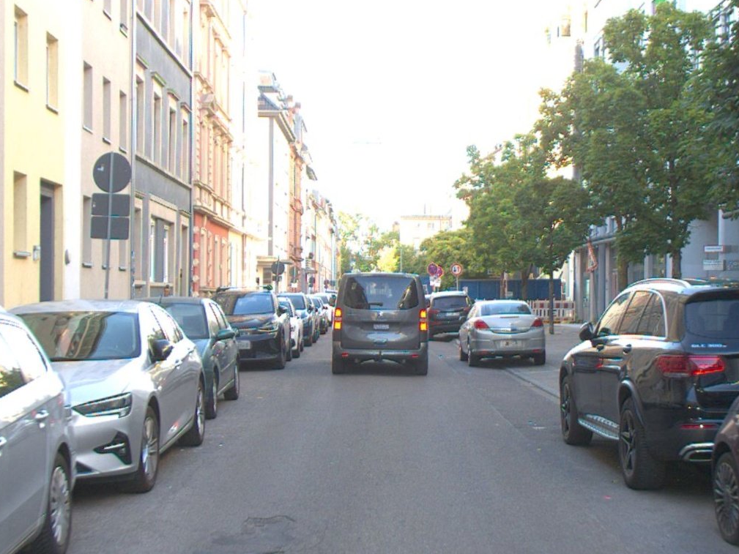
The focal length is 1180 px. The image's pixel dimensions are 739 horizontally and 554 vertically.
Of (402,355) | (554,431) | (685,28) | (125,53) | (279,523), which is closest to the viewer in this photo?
(279,523)

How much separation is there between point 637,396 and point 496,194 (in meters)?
42.1

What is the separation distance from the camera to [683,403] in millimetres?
8822

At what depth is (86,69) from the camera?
2598cm

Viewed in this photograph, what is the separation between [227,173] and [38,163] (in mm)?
29951

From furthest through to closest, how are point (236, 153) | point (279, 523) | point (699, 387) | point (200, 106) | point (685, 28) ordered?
point (236, 153) > point (200, 106) > point (685, 28) > point (699, 387) > point (279, 523)

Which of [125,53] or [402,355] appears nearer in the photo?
[402,355]

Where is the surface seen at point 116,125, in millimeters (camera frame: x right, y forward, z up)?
(-6023, 28464, 3444)

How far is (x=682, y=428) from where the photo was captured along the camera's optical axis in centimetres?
881

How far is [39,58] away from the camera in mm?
21894

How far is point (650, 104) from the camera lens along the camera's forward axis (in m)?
24.9

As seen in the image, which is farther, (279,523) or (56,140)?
(56,140)

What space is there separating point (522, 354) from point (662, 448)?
17672 mm

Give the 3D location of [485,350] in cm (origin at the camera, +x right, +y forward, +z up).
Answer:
(253, 2558, -152)

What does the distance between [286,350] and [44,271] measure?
5.13 meters

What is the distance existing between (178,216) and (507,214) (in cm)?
1649

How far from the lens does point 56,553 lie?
268 inches

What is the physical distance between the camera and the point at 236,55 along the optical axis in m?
54.9

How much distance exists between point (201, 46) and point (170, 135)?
615cm

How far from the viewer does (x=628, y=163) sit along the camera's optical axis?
1126 inches

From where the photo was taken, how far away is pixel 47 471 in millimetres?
6393

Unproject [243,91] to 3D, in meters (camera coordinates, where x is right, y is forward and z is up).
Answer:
(-6.12, 57.70, 8.56)

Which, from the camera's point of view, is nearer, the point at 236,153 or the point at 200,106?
the point at 200,106
